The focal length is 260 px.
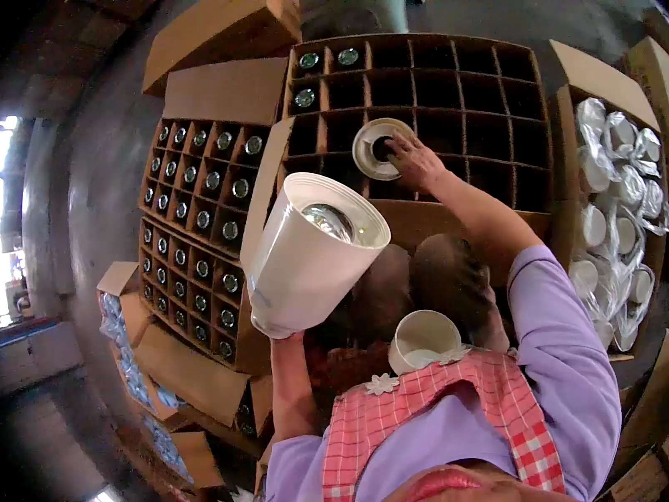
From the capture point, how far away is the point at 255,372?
2.330ft

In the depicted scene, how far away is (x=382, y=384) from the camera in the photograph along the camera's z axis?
0.279m

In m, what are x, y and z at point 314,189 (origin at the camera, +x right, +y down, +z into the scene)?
(-0.025, -0.077, 0.317)

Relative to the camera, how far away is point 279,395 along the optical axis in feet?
1.222

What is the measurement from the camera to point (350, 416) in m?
0.257

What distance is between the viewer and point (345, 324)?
44.6cm

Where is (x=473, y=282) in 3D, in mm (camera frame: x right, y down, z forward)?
(214, 49, 359)

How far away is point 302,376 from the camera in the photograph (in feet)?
1.291

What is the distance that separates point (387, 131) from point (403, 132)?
0.125 feet

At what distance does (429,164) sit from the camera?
41.7cm

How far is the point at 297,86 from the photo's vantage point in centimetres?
58.3

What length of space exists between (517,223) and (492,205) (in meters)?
0.047

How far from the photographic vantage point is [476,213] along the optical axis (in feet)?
1.151

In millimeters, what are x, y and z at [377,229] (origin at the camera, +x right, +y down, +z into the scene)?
(54, -27, 327)
